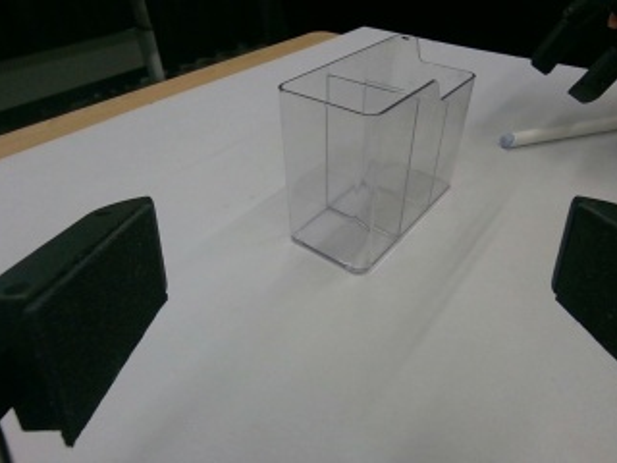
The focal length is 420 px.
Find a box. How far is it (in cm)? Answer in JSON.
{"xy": [373, 159], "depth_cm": 20.5}
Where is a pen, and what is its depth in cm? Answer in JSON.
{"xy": [569, 130], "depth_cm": 38.5}
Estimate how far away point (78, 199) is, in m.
0.324
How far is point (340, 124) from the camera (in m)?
0.202
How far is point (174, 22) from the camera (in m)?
2.226
